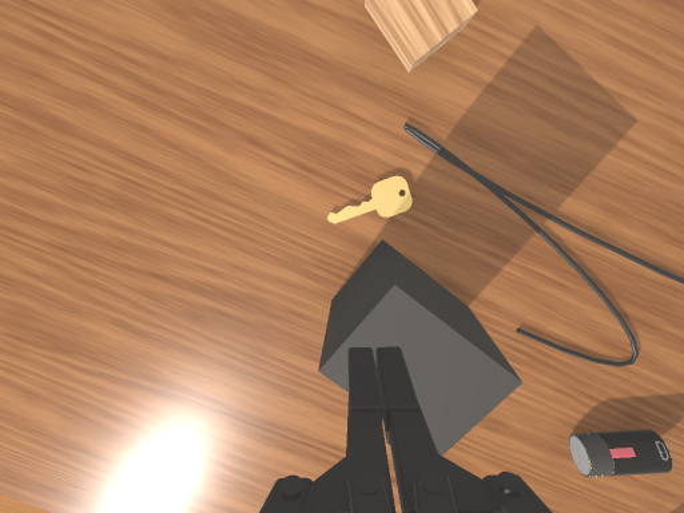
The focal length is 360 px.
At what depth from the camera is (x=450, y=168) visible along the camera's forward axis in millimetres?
211

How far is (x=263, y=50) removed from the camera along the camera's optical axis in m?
0.199

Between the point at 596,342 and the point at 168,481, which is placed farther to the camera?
the point at 168,481

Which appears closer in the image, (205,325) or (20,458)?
(205,325)

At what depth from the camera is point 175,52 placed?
201 millimetres

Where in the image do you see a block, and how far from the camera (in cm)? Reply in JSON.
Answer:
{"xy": [425, 339], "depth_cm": 15.3}

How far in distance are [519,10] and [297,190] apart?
0.498 ft

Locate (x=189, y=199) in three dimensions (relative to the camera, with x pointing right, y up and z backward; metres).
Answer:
(-0.095, 0.035, -0.223)

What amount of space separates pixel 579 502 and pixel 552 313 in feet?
0.531

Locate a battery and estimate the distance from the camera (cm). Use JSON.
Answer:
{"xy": [620, 453], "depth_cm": 23.3}

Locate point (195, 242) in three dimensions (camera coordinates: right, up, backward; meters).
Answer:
(-0.094, 0.009, -0.231)

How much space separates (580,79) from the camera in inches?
7.69

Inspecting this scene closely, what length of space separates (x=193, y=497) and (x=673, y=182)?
0.399 m

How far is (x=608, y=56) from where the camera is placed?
19.2 cm

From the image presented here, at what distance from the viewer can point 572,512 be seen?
0.276 metres

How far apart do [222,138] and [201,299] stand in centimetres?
10.6

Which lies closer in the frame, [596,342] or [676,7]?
[676,7]

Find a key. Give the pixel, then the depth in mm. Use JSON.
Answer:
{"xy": [380, 201], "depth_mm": 215}

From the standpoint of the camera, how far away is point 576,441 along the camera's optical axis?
248 mm

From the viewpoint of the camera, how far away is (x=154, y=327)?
0.817 ft
